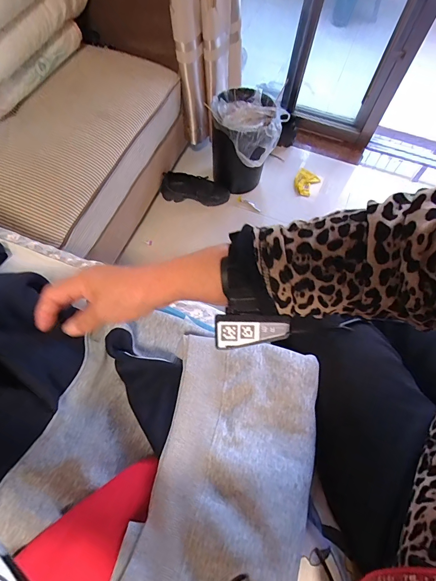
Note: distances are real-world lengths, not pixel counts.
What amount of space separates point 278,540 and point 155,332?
29.5 centimetres

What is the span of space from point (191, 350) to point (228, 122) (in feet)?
2.87

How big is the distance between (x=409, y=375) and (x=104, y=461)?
1.323 ft

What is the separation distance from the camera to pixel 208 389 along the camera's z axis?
429 mm

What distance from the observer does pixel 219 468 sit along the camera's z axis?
0.37 meters

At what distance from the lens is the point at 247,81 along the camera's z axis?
176.6 cm

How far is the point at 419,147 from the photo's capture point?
1.59 m

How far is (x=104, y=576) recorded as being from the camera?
0.35 m

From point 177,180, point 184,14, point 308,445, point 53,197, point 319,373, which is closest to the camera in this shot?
point 308,445

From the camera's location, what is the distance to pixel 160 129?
1075 mm

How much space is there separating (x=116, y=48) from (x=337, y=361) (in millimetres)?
1212

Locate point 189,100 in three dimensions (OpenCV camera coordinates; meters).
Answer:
(-0.096, -0.647, 1.121)

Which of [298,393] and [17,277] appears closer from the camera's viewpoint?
[17,277]

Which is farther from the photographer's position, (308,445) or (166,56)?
(166,56)

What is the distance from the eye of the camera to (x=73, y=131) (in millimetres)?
852

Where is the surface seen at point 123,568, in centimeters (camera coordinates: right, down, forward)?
(-9.9, 29.1, 34.5)

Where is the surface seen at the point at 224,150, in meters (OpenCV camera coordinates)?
(0.022, -0.487, 1.147)

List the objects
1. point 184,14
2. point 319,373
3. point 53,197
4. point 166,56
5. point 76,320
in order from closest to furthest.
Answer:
point 76,320, point 319,373, point 53,197, point 184,14, point 166,56

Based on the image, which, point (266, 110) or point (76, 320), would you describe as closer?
point (76, 320)

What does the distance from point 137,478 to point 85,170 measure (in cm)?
76.5

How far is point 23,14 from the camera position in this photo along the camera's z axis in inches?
31.30

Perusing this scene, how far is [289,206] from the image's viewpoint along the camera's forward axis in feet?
4.13

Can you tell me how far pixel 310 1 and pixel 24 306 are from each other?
1.31 m
